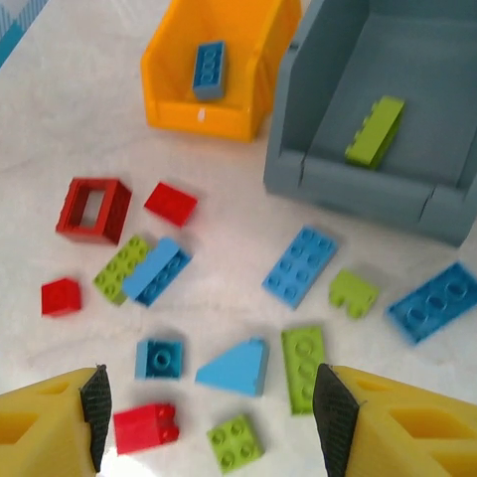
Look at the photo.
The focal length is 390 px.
### Cutting a strip off one side of this photo to lose the blue brick near (210,69) but keep the lime brick near (375,130), which side should I cut, right or left?
Left

### Moving the center of a region of interest from the lime brick near (375,130) over to the blue wedge, is the horizontal move to the left or right?
Left

### Ranking the objects by how close they appear to the image's bottom edge, closest first, does the blue brick near (210,69) rank above the blue wedge?
No

